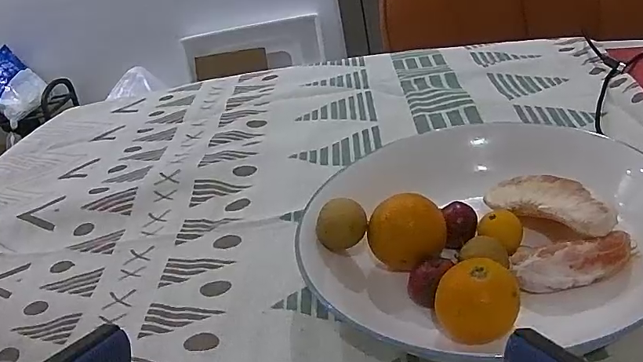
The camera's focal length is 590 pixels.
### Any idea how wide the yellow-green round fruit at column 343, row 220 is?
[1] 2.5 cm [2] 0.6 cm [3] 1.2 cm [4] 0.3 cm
[1] 2.5 cm

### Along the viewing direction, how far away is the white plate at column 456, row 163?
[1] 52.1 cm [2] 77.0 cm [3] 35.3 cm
[3] 35.3 cm

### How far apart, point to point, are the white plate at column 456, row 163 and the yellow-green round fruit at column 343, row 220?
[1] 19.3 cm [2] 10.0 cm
[2] 10.0 cm

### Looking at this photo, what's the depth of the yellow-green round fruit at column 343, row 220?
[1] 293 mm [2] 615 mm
[1] 293 mm

